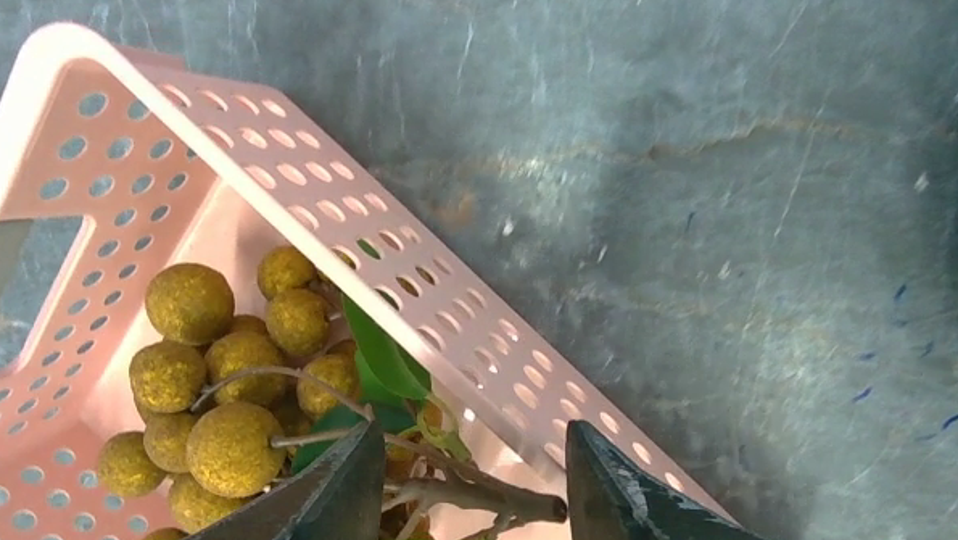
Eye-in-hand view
what is distance of the pink basket located at (x=179, y=165) to the camera 8.5 inches
How far left or right of the fingertips is the pink basket located at (x=179, y=165)? Left: 4.0 inches
